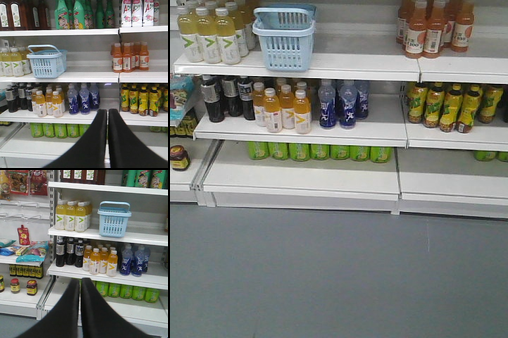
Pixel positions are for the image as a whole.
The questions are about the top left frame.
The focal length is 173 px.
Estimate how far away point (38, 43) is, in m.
1.433
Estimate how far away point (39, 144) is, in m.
1.331
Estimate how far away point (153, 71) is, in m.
1.175
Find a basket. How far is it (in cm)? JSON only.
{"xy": [47, 61], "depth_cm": 105.3}
